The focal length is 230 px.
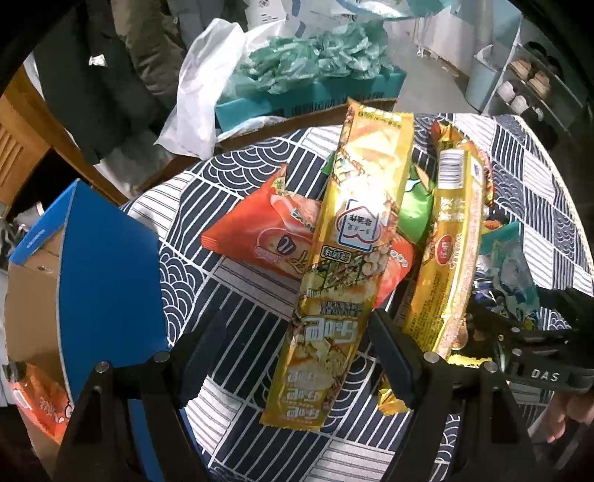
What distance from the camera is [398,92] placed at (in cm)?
32.3

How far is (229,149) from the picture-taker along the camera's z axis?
323 mm

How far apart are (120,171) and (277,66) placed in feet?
1.605

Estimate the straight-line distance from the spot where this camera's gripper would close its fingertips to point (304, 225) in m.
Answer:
0.058

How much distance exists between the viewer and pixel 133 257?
147 mm

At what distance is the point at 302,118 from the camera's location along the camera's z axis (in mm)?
316

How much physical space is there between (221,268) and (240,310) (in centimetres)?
3.5

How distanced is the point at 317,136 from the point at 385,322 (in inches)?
7.11

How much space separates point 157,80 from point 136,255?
296mm

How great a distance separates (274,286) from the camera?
0.170m

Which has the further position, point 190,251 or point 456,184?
point 190,251

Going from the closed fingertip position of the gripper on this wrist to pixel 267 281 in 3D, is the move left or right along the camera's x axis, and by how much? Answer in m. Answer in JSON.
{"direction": "left", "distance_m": 0.021}

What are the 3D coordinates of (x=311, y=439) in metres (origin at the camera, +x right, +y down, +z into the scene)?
(0.012, 0.143, 0.127)

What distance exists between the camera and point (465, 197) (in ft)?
0.372

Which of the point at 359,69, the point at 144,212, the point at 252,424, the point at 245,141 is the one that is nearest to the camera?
the point at 252,424

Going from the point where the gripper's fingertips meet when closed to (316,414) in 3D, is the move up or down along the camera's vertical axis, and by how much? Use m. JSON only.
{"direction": "down", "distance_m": 0.068}

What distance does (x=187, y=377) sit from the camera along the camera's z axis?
6.5 centimetres

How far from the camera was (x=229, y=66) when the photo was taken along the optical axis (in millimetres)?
245

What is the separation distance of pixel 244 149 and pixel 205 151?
5.18 inches

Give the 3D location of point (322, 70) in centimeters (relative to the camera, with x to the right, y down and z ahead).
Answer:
(3.7, -25.1, 24.5)

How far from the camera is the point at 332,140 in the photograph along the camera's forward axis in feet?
0.663

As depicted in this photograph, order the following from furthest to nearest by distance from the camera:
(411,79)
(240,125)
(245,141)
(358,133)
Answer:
1. (411,79)
2. (245,141)
3. (240,125)
4. (358,133)

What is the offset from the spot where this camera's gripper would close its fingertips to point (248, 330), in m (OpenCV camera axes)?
(-0.034, 0.024, 0.025)

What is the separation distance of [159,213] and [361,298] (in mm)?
204

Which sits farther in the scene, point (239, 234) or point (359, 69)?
point (359, 69)

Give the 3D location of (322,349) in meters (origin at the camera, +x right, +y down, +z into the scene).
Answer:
(0.014, 0.052, 0.111)

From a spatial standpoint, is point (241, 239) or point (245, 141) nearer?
point (241, 239)
